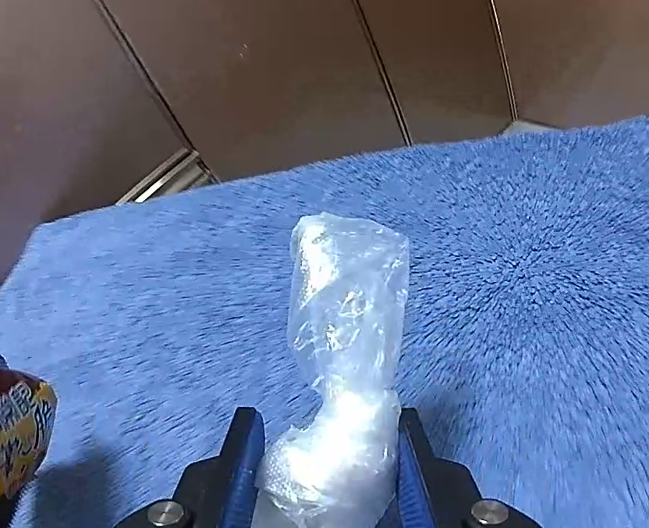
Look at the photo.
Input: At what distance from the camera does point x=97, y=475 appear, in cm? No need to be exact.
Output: 20 cm
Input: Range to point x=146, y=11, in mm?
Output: 442 mm
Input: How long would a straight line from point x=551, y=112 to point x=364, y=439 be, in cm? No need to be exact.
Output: 91 cm
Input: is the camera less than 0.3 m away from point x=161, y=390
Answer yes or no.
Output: yes
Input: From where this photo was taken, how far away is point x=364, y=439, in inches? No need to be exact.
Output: 4 in
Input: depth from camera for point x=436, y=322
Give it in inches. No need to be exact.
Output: 7 in
